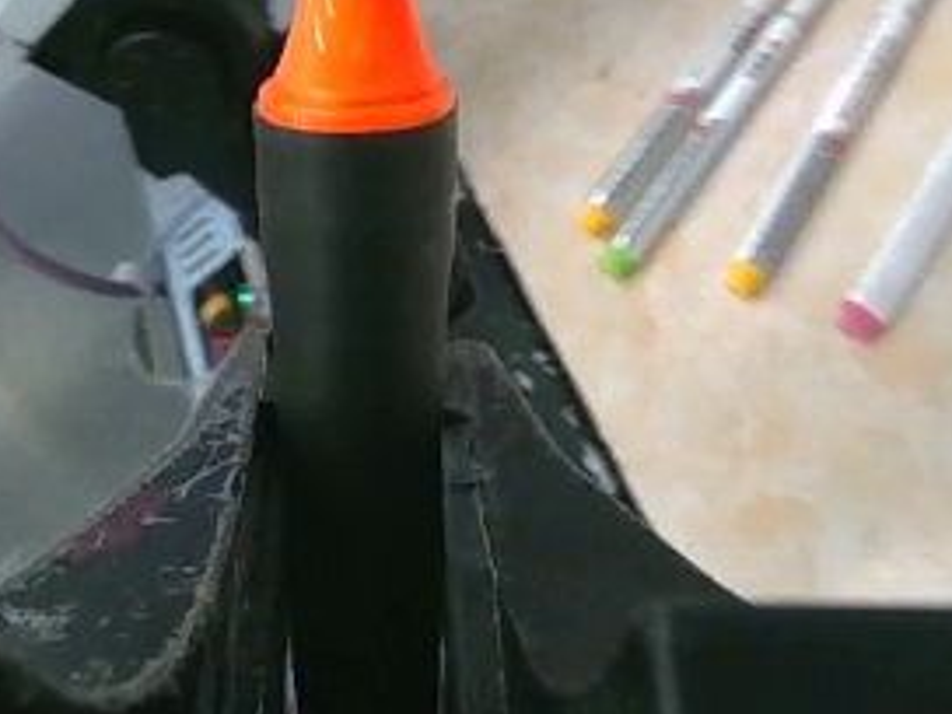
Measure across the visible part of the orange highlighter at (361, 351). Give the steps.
True size: about 1.5 cm
Opposite edges: (271, 351), (446, 351)
Size in the image = 446 - 271 = 175 px
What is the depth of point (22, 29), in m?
0.42
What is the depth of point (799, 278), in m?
0.39
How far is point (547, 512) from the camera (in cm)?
9.1
